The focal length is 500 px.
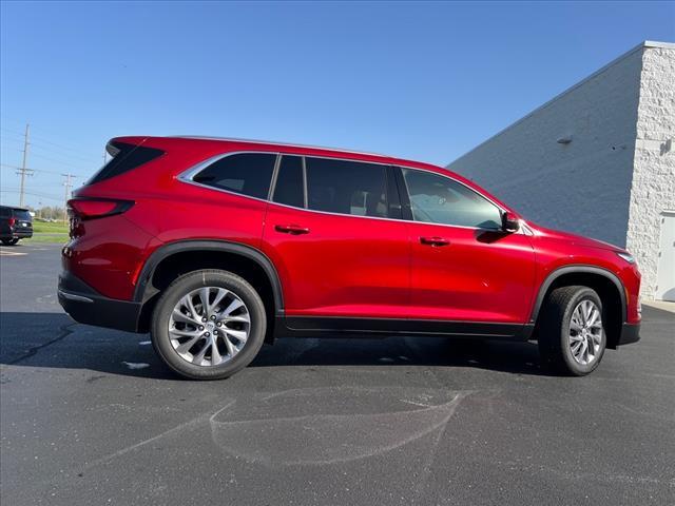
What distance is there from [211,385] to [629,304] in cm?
398

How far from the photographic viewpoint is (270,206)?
13.3ft

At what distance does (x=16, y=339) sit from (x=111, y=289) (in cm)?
227

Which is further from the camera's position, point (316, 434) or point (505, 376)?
point (505, 376)

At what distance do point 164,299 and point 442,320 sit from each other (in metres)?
2.33

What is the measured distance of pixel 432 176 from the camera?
452cm

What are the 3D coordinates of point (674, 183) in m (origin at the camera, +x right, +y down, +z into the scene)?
(7.82, -1.60, 11.49)

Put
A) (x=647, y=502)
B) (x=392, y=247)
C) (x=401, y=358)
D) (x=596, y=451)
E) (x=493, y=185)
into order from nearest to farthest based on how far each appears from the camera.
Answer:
(x=647, y=502)
(x=596, y=451)
(x=392, y=247)
(x=401, y=358)
(x=493, y=185)

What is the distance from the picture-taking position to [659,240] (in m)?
11.6

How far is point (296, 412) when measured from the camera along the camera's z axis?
3527 millimetres

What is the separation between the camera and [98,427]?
321 centimetres

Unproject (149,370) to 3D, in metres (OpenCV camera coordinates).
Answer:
(-1.66, 1.04, 4.36)

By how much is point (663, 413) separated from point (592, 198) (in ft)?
33.2

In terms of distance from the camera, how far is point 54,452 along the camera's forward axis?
288 centimetres

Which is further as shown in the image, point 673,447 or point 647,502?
point 673,447

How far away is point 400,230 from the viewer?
4.20 metres

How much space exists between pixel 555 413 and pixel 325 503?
83.6 inches

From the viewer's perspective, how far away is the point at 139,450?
2.92 metres

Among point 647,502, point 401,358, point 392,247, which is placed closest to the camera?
point 647,502

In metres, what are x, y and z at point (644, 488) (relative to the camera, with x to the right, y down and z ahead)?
(1.68, 1.29, 2.71)

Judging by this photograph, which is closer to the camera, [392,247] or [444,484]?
[444,484]

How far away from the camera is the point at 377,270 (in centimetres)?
416

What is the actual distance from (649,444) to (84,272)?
4256 millimetres
